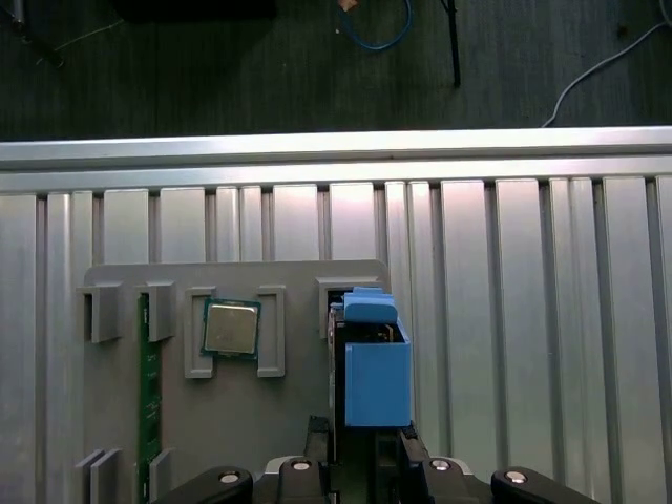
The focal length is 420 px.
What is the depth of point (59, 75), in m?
1.128
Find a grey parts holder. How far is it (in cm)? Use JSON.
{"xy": [284, 419], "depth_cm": 27.7}
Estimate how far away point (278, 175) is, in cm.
29.3
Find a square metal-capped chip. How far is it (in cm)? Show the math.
Pixel: (230, 328)
Edge pixels: (229, 355), (232, 300)
Apparent span = sqrt((232 - 229)^2 + (355 - 300)^2) = 55 px
True span ≈ 3.6 cm
Depth = focal length * true span / apparent span = 420 * 3.6 / 55 = 27.5 cm
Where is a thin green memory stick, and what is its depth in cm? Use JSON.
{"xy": [149, 387], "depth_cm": 26.1}
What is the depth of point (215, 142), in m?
0.293
